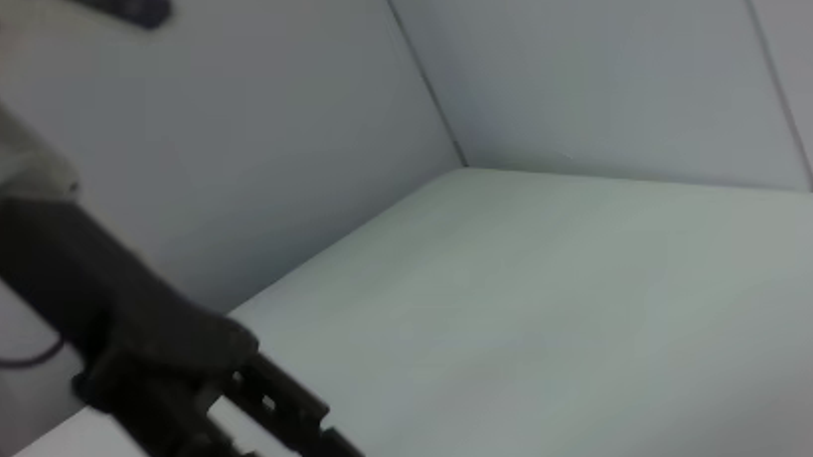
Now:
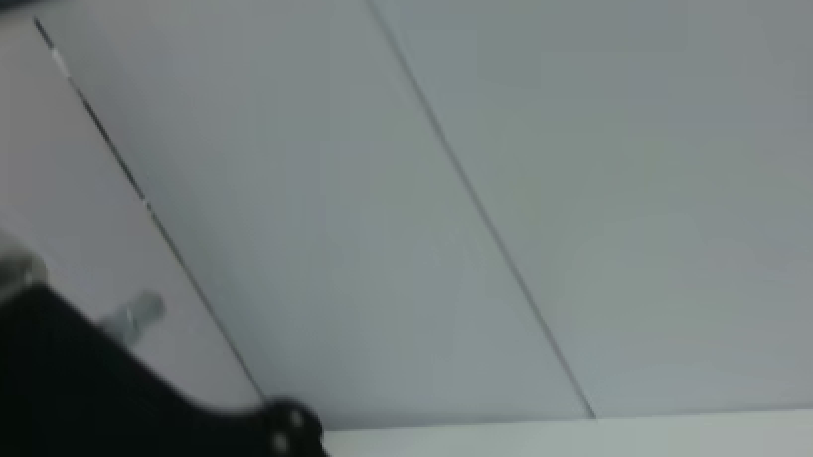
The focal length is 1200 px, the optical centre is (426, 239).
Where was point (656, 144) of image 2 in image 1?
out of view
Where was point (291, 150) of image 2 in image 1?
out of view
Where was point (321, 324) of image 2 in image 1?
[521, 58]
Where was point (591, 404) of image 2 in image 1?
out of view
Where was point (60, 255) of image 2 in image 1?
out of view
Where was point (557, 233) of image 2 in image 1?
out of view
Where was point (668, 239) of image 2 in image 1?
out of view
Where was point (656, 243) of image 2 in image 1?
out of view
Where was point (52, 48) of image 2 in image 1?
out of view
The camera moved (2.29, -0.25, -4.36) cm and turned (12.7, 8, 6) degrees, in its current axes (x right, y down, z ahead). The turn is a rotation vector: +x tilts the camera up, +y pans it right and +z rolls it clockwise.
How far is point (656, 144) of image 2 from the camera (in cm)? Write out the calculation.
Same point in image 1: out of view, so can't triangulate
Depth ≈ 56.5 cm
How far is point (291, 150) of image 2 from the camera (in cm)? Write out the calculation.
Same point in image 1: out of view, so can't triangulate
Depth ≈ 79.5 cm
